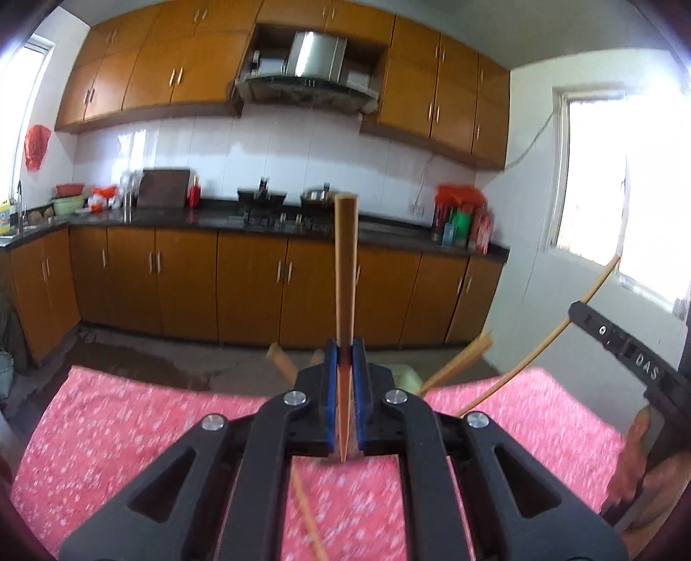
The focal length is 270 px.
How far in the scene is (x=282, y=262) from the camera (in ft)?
4.513

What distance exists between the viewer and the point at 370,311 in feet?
5.260

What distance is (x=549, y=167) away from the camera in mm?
1279

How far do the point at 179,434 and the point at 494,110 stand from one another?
96.13 inches

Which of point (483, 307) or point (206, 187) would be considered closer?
point (206, 187)

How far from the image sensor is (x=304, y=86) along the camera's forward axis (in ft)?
3.879

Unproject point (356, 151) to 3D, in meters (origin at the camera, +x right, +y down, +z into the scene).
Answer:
(0.088, -0.956, 1.789)

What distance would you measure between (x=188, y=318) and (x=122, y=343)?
1.842 ft

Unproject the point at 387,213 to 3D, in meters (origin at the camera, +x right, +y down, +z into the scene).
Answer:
(0.338, -0.527, 2.000)

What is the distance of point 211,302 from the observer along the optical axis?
1.357 m

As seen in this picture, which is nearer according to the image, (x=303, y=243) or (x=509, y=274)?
(x=303, y=243)

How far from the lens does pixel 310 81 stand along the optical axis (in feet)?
3.839

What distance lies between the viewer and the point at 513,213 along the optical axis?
1.648 meters

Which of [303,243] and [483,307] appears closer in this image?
[303,243]

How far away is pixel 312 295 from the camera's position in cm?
148.0

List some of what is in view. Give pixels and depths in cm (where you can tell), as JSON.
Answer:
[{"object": "pale perforated holder", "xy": [406, 373], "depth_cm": 35.1}, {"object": "wooden chopstick", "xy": [345, 268]}, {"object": "red floral cloth", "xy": [129, 431]}]

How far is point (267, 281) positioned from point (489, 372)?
5.404 ft

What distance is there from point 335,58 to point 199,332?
75.22 inches
